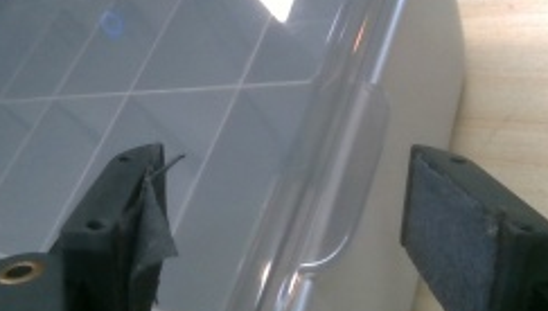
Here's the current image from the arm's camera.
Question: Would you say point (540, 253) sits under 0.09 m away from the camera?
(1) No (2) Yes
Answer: 2

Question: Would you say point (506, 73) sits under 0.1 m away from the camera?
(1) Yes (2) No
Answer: 2

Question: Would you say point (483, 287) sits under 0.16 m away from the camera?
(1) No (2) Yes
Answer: 2

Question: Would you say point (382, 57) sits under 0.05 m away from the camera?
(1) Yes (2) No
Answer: 2

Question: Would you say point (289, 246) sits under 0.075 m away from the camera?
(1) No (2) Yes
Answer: 1

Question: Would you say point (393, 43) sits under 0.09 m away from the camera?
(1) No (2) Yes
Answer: 1

